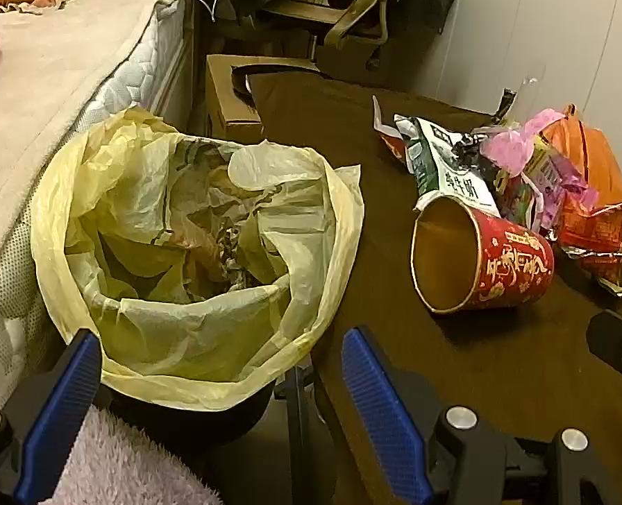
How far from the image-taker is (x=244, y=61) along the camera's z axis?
1.111m

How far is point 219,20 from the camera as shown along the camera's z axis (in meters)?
1.415

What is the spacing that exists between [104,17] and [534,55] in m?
1.068

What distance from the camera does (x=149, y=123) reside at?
1.178 feet

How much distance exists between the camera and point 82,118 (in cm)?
37.1

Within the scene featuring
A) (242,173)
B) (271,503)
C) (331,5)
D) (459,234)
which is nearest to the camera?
(459,234)

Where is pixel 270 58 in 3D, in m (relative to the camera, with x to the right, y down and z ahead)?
(-0.100, -0.563, 1.147)

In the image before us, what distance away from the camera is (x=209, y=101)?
39.52 inches

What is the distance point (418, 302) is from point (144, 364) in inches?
6.72

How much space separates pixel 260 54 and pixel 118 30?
1028 millimetres

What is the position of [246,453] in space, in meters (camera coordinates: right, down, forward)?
(-0.092, 0.327, 0.633)

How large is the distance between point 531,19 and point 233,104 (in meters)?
0.871

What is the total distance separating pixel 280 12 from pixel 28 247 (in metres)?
1.099

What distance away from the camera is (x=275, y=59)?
1151 millimetres

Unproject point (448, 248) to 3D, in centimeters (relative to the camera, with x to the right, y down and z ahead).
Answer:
(9.0, -0.2, 26.7)

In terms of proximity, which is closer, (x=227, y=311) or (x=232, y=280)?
(x=227, y=311)

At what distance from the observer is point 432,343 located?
0.778ft

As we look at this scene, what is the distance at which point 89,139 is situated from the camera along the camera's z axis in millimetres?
272

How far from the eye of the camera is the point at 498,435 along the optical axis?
0.247 ft

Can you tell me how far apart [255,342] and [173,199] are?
16.5 cm

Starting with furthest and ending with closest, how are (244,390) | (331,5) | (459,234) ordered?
(331,5) → (459,234) → (244,390)

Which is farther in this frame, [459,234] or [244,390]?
[459,234]

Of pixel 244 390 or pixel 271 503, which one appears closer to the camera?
pixel 244 390
